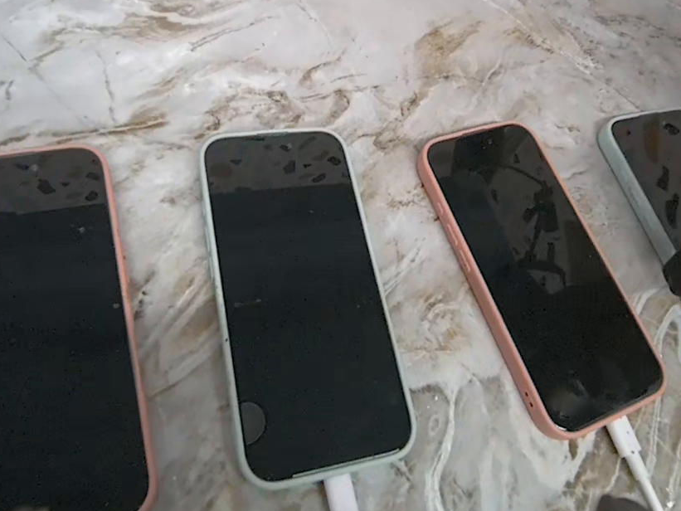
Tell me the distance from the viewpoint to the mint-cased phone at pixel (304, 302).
0.241 metres

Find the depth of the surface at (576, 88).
0.352 metres

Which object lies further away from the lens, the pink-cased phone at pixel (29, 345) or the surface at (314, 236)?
The surface at (314, 236)

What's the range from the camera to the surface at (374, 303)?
0.249 metres

